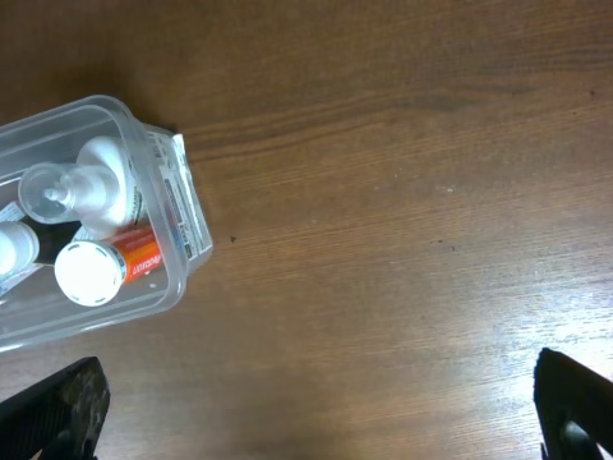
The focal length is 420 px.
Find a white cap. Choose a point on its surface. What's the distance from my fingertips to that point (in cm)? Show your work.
Where the fingertips would meet: at (303, 381), depth ≈ 9.5 cm
White cap: at (5, 240), depth ≈ 23.9 cm
Ahead = object depth − fingertip depth = 23.9 − 9.5 = 14.4 cm
Right of the fingertips ≈ -17.4 cm
Down from the fingertips ≈ -2.8 cm
Distance = √(ahead² + right² + down²) = √(14.4² + (-17.4)² + (-2.8)²) = 22.8 cm
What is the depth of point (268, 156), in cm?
33.0
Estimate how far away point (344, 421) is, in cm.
35.7
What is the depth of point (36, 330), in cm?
27.0
